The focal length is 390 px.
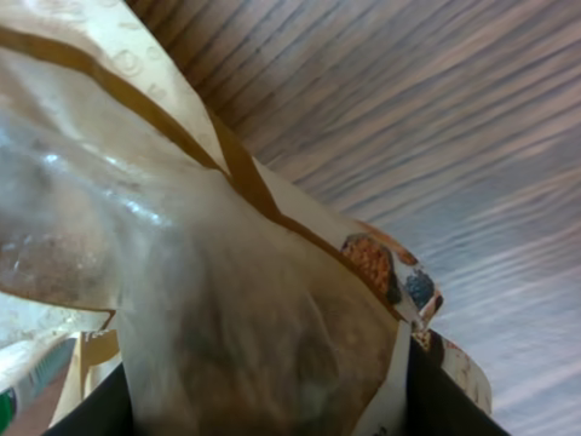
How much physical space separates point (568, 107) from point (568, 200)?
0.126 ft

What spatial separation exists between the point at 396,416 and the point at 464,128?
0.445 feet

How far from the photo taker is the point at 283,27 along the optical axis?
0.506 ft

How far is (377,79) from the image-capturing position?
15.8cm

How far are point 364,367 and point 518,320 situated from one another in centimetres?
16.2

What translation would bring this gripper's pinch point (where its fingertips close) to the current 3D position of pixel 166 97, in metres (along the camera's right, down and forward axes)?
(-0.034, -0.074, 0.034)

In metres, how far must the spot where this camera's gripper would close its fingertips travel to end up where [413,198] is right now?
0.109

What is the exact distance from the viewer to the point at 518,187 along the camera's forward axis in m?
0.169

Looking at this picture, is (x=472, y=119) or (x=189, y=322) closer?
(x=189, y=322)

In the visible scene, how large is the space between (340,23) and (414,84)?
1.46 inches

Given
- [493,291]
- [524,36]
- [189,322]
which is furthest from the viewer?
[493,291]

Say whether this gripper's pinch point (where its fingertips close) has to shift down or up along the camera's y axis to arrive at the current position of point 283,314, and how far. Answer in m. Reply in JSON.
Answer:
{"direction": "up", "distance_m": 0.018}

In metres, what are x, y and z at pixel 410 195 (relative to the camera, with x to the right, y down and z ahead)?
(0.052, -0.010, 0.175)

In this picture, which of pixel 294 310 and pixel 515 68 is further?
pixel 515 68

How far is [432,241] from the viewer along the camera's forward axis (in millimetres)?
182

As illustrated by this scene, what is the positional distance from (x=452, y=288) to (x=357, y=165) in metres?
0.075

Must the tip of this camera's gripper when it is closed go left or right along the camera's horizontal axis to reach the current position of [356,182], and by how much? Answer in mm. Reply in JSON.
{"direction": "right", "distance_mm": 36}

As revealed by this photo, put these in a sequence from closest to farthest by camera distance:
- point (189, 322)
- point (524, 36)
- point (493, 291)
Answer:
point (189, 322)
point (524, 36)
point (493, 291)

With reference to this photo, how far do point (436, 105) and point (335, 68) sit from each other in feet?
0.139

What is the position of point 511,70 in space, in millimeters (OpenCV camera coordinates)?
(82, -55, 152)

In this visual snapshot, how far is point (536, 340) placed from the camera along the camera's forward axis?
19.6 cm

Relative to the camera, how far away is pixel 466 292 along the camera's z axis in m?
0.190

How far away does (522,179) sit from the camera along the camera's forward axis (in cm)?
16.7

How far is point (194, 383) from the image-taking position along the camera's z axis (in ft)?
0.206

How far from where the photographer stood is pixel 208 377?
6.3cm

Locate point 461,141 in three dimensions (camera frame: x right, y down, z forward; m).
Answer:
(0.069, -0.031, 0.164)

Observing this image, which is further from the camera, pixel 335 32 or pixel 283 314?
pixel 335 32
